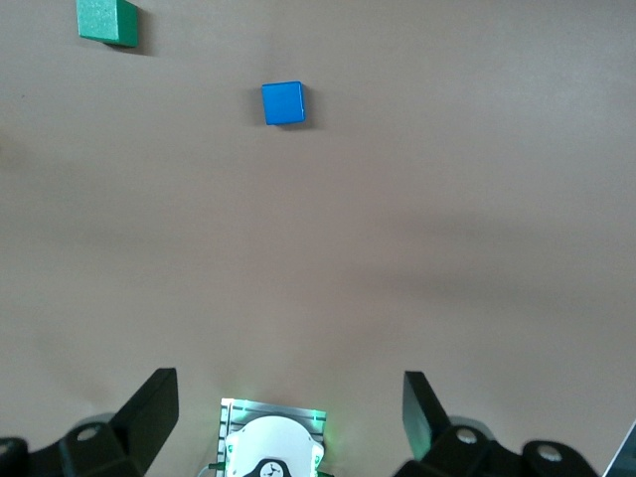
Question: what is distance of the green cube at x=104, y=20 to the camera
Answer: 45.5 cm

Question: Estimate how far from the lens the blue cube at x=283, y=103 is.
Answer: 48.8 cm

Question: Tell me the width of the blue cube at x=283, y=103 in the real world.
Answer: 5.1 cm

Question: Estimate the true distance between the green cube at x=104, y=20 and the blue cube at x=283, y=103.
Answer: 23.2 cm

